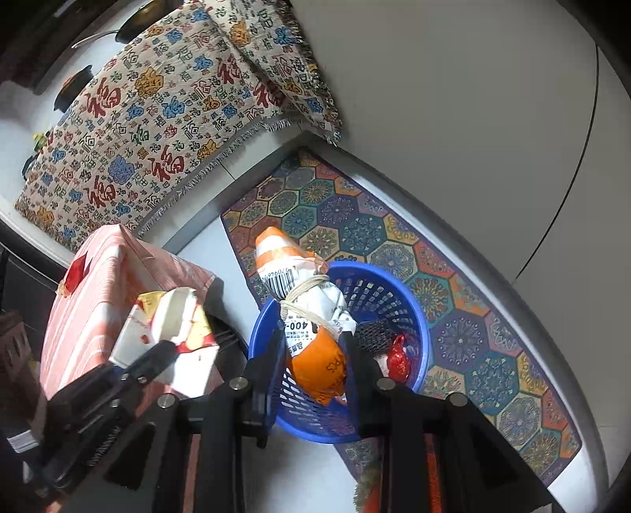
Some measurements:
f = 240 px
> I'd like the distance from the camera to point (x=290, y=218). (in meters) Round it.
0.81 m
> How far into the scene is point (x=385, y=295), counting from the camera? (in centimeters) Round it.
37 cm
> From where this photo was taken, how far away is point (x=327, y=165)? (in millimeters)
866 mm
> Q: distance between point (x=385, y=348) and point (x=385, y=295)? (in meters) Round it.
0.14 m
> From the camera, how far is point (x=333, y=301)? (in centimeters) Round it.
13 cm
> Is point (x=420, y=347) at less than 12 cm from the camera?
no
